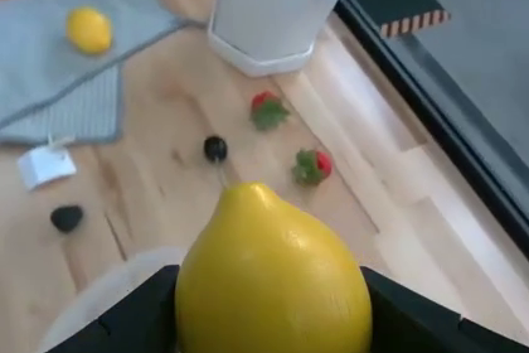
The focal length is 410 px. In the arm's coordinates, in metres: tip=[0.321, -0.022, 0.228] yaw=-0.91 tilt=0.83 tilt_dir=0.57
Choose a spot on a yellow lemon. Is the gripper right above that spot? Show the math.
Yellow lemon: pixel (270, 309)
Where the gripper would land: (277, 284)
Gap right in the image ≈ -0.007 m
Gap up in the image ≈ -0.014 m
Image right, in the arm's axes = (cos(yaw), sin(yaw)) = (cos(-0.91), sin(-0.91)) = (0.614, -0.790)
Image up, in the arm's axes = (-sin(yaw), cos(yaw)) = (0.790, 0.614)
Move = gap right * image right + gap up * image up = -0.007 * (0.614, -0.790) + (-0.014) * (0.790, 0.614) = (-0.015, -0.003) m
Goal = tip + move = (0.321, -0.022) + (-0.015, -0.003) = (0.306, -0.025) m
Length of the move = sqrt((-0.015)^2 + (-0.003)^2) = 0.015 m
Lined up (within 0.02 m)? 0.015 < 0.02, so yes
